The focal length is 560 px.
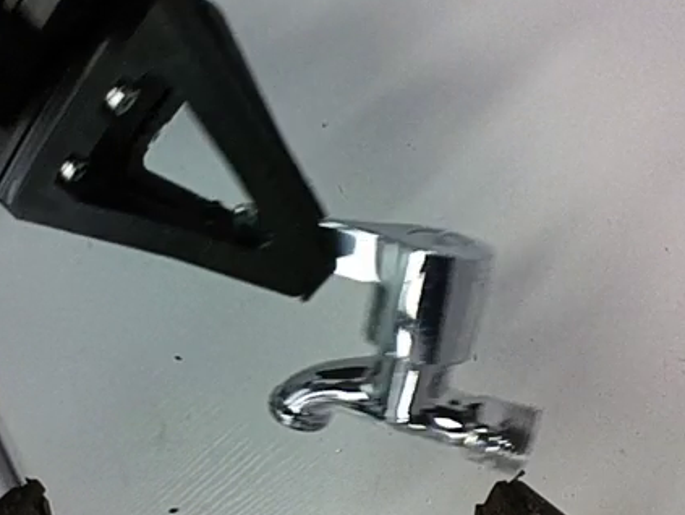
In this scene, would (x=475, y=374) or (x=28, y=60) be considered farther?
(x=475, y=374)

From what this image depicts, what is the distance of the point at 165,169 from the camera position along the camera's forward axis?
1.333 ft

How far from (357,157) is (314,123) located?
4.4 cm

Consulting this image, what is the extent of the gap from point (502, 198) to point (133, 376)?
26.5 centimetres

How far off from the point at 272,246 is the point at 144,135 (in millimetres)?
46

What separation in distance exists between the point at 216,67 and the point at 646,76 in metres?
0.352

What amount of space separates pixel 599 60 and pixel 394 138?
0.545ft

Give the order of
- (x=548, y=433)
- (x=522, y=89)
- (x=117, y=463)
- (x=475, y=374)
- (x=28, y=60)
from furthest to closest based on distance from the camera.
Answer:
1. (x=522, y=89)
2. (x=117, y=463)
3. (x=475, y=374)
4. (x=548, y=433)
5. (x=28, y=60)

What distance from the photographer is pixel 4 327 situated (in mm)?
386

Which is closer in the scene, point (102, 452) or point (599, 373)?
point (599, 373)

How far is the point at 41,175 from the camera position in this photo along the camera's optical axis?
0.117 m

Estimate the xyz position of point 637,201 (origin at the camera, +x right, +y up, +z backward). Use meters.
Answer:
(0.187, 0.033, -0.320)

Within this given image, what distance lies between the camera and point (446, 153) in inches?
14.22

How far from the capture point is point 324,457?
30.4 centimetres

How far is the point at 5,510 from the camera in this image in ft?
0.255

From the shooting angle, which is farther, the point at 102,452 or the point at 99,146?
the point at 102,452

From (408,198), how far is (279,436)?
0.167 metres

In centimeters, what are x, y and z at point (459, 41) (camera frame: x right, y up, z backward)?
(9.1, 16.1, -39.4)

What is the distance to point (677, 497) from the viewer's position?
9.94 inches

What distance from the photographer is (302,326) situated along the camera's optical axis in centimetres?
33.7

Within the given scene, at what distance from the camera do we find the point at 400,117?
37.9 centimetres

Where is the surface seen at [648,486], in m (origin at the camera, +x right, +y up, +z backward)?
(0.170, -0.124, -0.259)

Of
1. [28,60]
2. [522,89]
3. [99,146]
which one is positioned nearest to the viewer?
[28,60]
